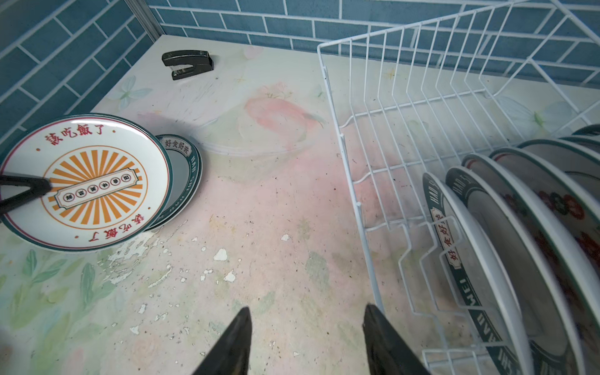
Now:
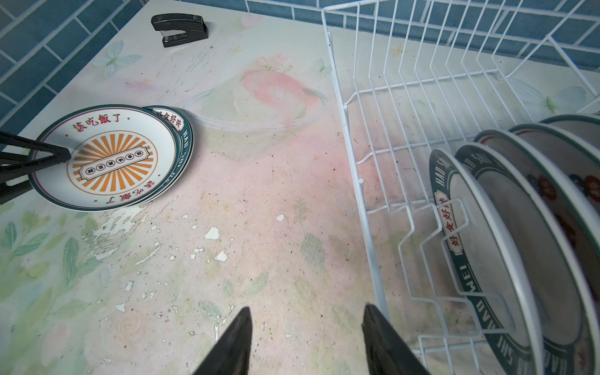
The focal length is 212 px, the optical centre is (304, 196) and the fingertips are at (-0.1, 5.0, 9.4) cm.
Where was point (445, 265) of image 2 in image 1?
[445, 279]
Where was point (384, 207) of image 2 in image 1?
[383, 224]
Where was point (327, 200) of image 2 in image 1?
[329, 219]
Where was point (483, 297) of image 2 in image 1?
[482, 310]
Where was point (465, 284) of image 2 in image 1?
[465, 297]
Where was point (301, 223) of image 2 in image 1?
[305, 242]
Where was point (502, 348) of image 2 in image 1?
[502, 361]
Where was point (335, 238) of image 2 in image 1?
[338, 256]
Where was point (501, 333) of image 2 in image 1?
[500, 346]
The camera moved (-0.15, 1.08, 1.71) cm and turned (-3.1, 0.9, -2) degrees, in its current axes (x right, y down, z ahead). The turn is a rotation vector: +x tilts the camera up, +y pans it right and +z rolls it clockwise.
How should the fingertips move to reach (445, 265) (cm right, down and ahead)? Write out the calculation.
In image 1: (445, 279)
Lens distortion: small
Without the rotation = (445, 279) rotated by (3.1, -0.9, 2) degrees = (435, 270)
Shift in x = 435 - 445 = -10 px
Pixels from centre = 435 - 304 = 131 px
Depth = (focal length * move right - pixels from centre * move ahead) / shift = (212 * (-0.15) - 131 * 1.71) / (-10) = (-31.8 - 224.01) / (-10) = -255.81 / (-10) = 25.6 cm
Right of the camera ≈ 17.0 cm
Down from the camera ≈ 7.8 cm
From the fingertips = (right, down, depth) - fingertips = (17.0, 7.8, 25.6) - (-0.1, 5.0, 9.4) = (17.1, 2.8, 16.2) cm
Is that point where the fingertips would close? no
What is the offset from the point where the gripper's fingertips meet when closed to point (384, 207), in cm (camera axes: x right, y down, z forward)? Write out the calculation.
In image 1: (383, 224)
Lens distortion: small
Without the rotation = (383, 224) rotated by (3.1, -0.9, 2) degrees = (378, 215)
Shift in y = 215 - 207 = 8 px, too small to triangulate
Depth ≈ 28.2 cm
Right of the camera = (x - centre x) * depth / focal length = (384 - 304) * 28.2 / 212 = 10.6 cm
Down from the camera = (y - centre y) * depth / focal length = (207 - 196) * 28.2 / 212 = 1.5 cm
From the fingertips = (right, down, depth) - fingertips = (10.6, 1.5, 28.2) - (-0.1, 5.0, 9.4) = (10.7, -3.5, 18.8) cm
Is that point where the fingertips would close? no
